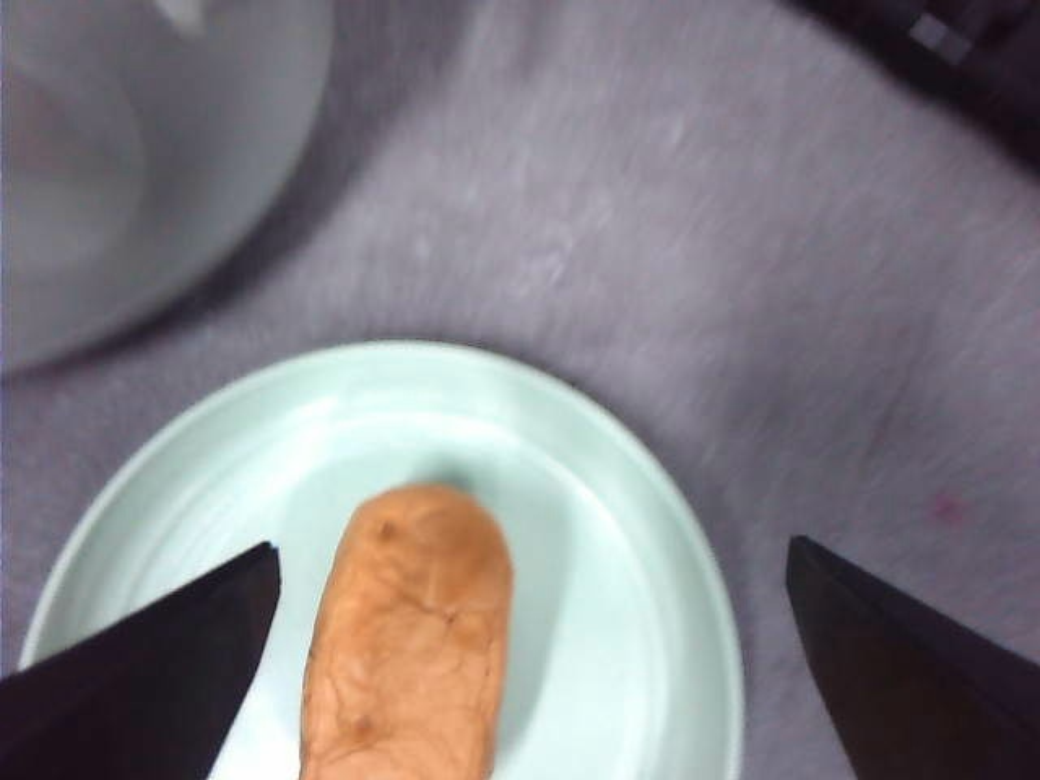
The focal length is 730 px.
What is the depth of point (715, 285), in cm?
27.0
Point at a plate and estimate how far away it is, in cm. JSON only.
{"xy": [623, 681], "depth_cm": 22.6}
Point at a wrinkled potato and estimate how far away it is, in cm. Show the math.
Location: (407, 662)
Edge pixels: (316, 627), (506, 644)
Size in the image = √((506 - 316)² + (644 - 627)²) = 191 px
True size ≈ 4.8 cm
Depth = focal length · true size / size in the image = 730 · 4.8 / 191 = 18.3 cm
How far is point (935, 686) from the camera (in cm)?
8.2
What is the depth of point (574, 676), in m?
0.226
